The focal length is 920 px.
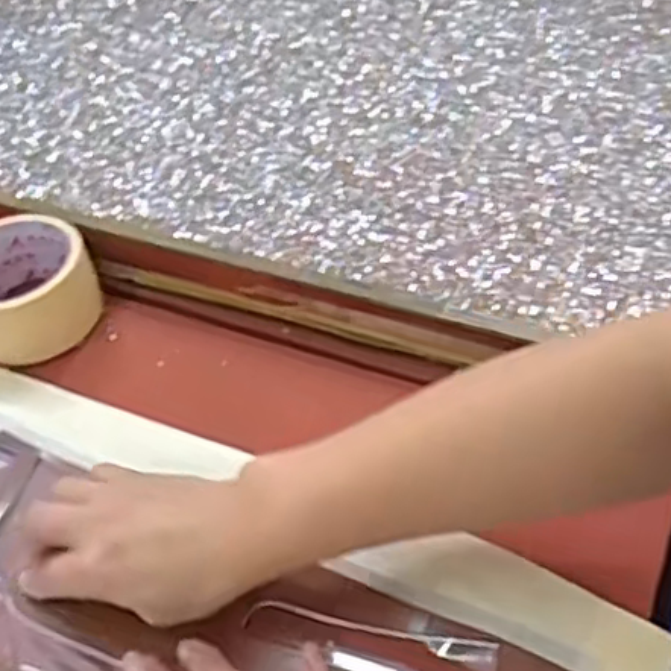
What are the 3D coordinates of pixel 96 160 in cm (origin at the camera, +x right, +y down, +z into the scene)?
(-19.0, -14.1, 74.6)

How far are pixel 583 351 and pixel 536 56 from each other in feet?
1.561

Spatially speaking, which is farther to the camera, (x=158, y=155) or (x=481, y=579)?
(x=158, y=155)

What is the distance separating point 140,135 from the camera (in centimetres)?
76.3

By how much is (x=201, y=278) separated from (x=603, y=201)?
0.281 m

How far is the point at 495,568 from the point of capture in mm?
459

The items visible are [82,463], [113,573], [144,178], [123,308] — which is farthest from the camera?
[144,178]

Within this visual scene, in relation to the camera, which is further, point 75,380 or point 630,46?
point 630,46

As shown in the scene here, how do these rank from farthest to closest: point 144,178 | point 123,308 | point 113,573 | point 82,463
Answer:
point 144,178
point 123,308
point 82,463
point 113,573

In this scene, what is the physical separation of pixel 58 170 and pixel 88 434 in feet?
0.901

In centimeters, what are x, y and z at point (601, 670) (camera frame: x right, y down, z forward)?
(12.3, 15.4, 42.4)

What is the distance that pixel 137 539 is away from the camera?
1.416 ft

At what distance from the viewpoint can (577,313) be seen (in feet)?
1.845

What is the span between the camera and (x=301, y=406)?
545 millimetres

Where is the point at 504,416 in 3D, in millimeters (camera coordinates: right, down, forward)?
(70, 33, 381)

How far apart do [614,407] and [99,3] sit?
29.28 inches

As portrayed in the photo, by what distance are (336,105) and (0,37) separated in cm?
36.3

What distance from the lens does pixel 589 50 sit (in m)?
0.767

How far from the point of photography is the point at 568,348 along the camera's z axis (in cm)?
38.0

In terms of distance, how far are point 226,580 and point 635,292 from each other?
308mm

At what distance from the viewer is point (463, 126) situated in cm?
71.4

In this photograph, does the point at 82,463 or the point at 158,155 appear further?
the point at 158,155

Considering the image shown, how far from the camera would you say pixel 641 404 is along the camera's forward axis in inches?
14.25
